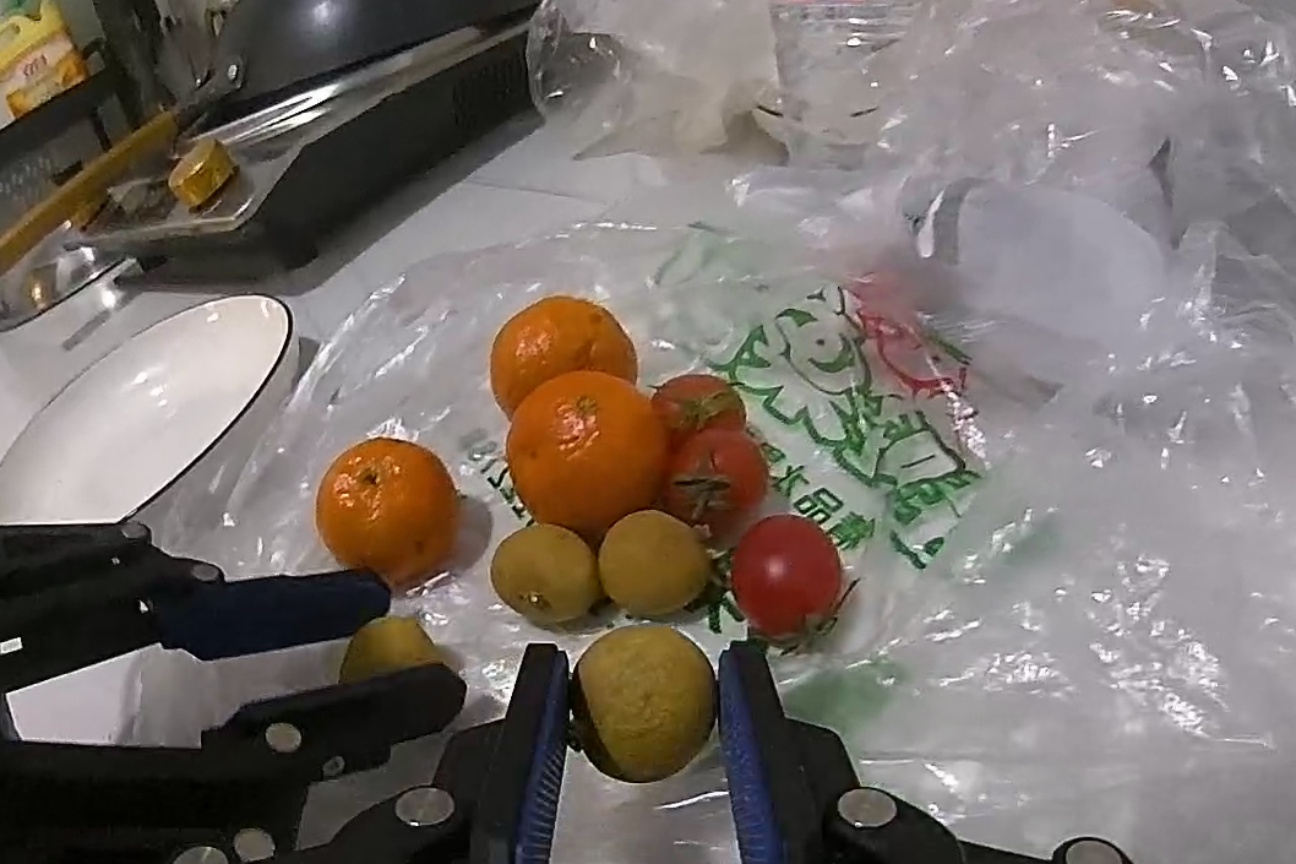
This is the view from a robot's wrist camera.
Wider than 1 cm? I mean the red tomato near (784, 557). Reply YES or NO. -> YES
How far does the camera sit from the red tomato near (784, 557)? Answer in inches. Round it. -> 6
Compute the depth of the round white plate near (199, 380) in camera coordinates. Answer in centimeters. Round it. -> 32
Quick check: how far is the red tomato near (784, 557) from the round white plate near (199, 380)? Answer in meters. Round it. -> 0.30
